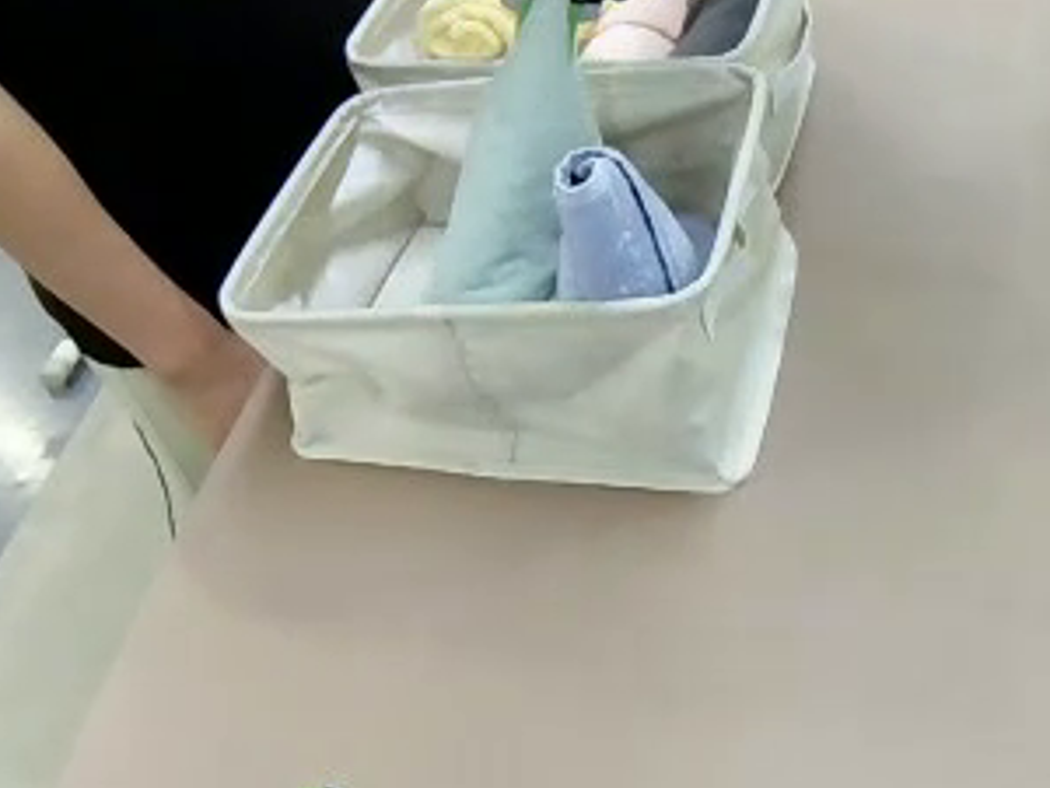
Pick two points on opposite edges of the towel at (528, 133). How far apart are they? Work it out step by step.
True size ~ 5.6 cm
Endpoints: (477, 119), (578, 147)
Size in the image = sqrt((578 - 477)**2 + (147 - 119)**2) = 105 px
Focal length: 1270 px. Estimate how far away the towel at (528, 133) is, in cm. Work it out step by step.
Depth = focal length * true size / size in the image = 1270 * 5.6 / 105 = 67.7 cm
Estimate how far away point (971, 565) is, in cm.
64.1
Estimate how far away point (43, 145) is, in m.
0.713
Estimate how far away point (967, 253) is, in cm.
78.9
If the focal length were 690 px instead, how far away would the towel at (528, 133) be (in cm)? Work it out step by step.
Depth = focal length * true size / size in the image = 690 * 5.6 / 105 = 36.8 cm
